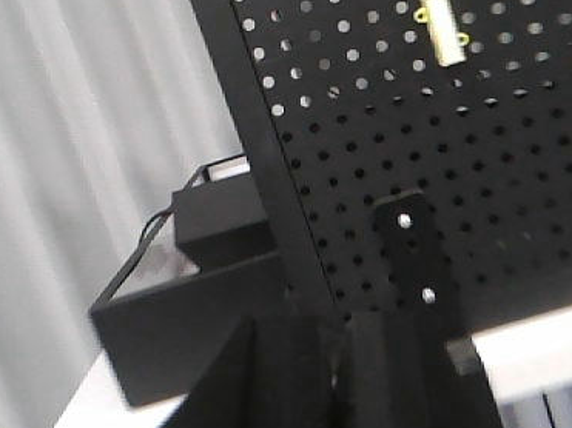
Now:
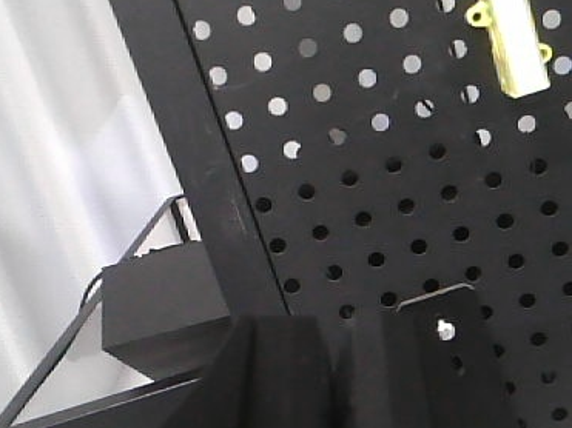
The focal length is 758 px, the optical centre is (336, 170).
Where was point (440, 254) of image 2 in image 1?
[401, 170]
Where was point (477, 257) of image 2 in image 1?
[425, 172]
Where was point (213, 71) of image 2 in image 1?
[256, 51]
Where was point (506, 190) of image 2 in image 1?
[442, 127]
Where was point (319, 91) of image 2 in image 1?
[323, 63]
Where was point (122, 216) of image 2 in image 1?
[156, 188]
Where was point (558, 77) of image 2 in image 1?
[473, 54]
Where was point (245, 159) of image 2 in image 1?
[276, 107]
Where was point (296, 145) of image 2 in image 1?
[308, 98]
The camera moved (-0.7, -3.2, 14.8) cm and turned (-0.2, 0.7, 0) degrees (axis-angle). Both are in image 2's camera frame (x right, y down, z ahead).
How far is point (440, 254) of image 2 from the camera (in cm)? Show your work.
In image 1: (401, 170)
Lens distortion: small
Without the rotation = (401, 170) rotated by (0.2, -0.7, 0) degrees = (392, 167)
Shift in y = 167 - 254 = -87 px
Pixels from centre = 167 - 170 = -3 px
Depth = (focal length * move down - pixels from centre * move ahead) / shift = (758 * (-3.2) - (-3) * 14.8) / (-87) = (-2425.6 - (-44.4)) / (-87) = -2381.2 / (-87) = 27.4 cm
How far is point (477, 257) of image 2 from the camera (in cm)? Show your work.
In image 1: (425, 172)
Lens distortion: small
Without the rotation = (425, 172) rotated by (0.2, -0.7, 0) degrees = (416, 169)
Shift in y = 169 - 257 = -88 px
Pixels from centre = 169 - 170 = -1 px
Depth = (focal length * move down - pixels from centre * move ahead) / shift = (758 * (-3.2) - (-1) * 14.8) / (-88) = (-2425.6 - (-14.8)) / (-88) = -2410.8 / (-88) = 27.4 cm
